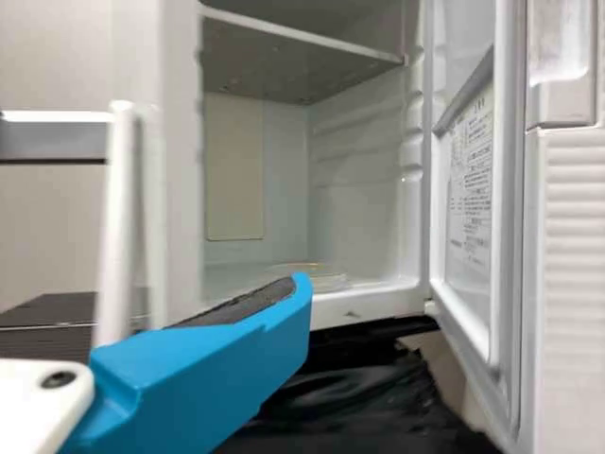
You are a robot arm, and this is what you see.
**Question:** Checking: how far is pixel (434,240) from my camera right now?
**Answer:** Roughly 18.4in.

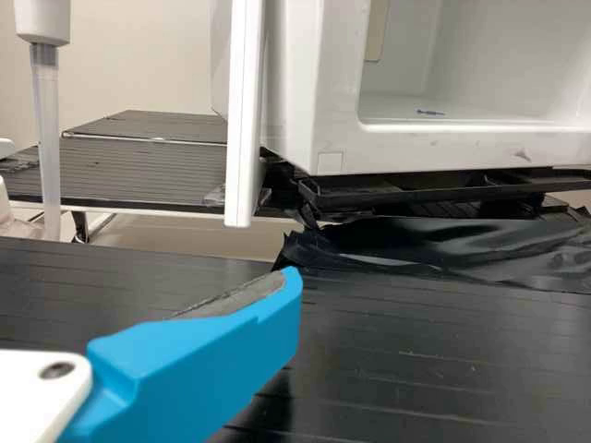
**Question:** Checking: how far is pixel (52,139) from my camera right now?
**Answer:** Roughly 12.1in.

